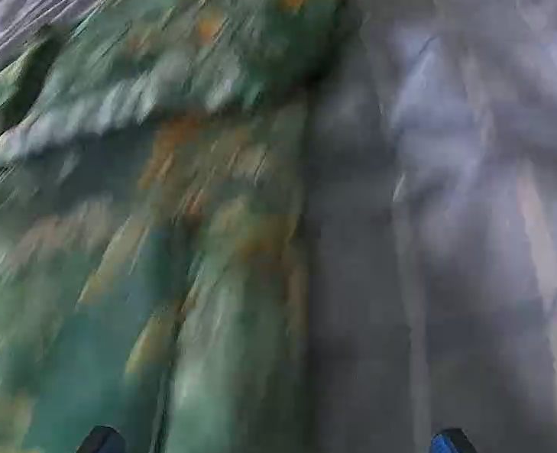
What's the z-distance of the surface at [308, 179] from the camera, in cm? 20.3cm
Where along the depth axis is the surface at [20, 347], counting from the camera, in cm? 17.8cm
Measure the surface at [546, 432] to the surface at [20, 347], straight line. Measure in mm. 204mm
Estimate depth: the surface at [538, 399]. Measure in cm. 11.7cm
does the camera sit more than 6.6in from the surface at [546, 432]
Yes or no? no
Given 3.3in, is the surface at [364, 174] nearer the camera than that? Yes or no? no
